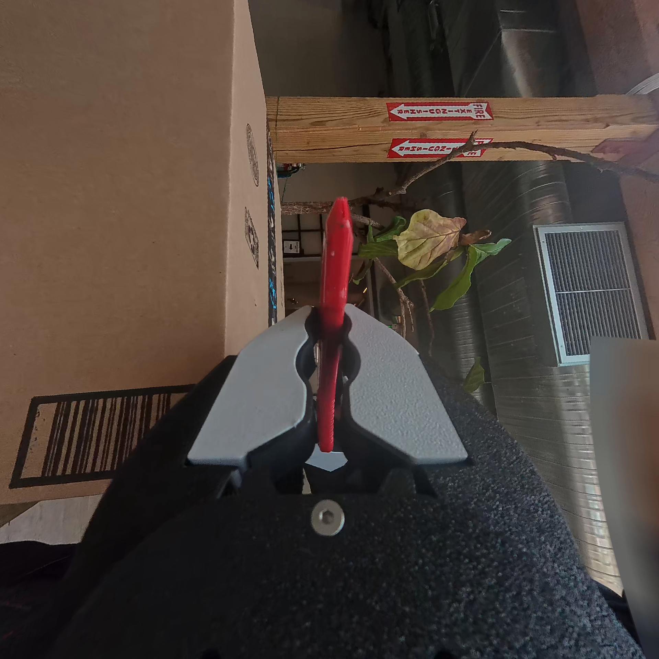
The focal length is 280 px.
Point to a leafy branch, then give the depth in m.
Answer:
(428, 239), 0.956 m

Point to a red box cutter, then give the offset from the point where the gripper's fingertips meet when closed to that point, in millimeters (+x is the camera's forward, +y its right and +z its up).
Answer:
(337,249), offset (-43, 3, 20)

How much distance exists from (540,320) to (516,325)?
1.062 ft

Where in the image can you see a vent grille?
(588, 289)

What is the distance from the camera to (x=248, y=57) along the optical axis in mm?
281

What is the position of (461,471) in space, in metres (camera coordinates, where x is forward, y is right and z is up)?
(0.061, 0.029, -0.031)

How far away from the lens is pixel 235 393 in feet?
0.26

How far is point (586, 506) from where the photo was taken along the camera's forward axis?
1388 millimetres

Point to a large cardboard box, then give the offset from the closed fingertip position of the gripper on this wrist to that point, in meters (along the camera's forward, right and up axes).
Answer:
(117, 178), offset (0.029, -0.132, 0.085)

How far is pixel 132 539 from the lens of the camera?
5.0 centimetres

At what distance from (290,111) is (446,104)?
66.0cm

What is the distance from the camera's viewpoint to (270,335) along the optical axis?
105 mm

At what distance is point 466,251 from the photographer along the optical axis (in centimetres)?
105.8

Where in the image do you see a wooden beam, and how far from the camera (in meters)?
(356, 128), 1.121 meters

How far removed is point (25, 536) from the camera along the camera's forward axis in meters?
1.20

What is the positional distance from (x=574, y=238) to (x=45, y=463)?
185.3 cm

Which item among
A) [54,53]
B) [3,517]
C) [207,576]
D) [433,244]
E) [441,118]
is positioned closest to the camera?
[207,576]

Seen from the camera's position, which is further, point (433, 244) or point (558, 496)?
point (558, 496)

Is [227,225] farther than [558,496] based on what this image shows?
No

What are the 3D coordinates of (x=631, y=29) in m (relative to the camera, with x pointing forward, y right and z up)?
(1.323, 1.444, 1.438)

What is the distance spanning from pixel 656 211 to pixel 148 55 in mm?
1972

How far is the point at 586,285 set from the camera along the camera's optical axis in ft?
4.29
